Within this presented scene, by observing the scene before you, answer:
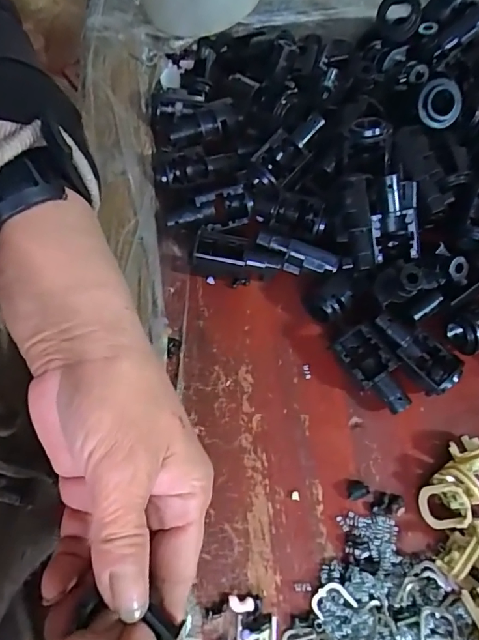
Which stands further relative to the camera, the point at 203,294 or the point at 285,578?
the point at 203,294

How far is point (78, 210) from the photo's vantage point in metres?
0.207

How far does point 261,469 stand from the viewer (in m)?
0.252

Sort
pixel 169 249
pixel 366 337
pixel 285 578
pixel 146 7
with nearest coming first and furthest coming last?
pixel 285 578 → pixel 366 337 → pixel 169 249 → pixel 146 7

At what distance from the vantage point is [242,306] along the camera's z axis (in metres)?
0.284

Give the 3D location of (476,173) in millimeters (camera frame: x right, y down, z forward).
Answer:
(138, -86, 276)

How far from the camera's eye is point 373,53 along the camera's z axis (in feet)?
1.025

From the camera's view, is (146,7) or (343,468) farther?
(146,7)

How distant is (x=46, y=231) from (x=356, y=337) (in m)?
0.170

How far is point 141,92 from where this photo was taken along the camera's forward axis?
1.044 feet

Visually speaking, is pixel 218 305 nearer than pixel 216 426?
No

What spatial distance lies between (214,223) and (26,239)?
12.7 cm

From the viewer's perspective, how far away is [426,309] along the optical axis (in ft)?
0.897

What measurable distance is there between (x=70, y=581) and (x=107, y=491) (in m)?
0.048

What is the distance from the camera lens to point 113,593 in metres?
0.159

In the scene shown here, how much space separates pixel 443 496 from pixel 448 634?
62 mm

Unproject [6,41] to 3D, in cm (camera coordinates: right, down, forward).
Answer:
(-10.3, -12.2, 20.7)

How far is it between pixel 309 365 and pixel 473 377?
99 mm

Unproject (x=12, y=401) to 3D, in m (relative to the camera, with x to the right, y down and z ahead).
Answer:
(-0.128, 0.046, 0.266)

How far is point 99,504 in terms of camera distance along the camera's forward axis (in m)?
0.164

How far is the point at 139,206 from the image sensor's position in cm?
28.3

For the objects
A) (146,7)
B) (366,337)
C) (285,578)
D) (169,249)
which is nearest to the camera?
(285,578)

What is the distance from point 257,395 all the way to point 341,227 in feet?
0.344
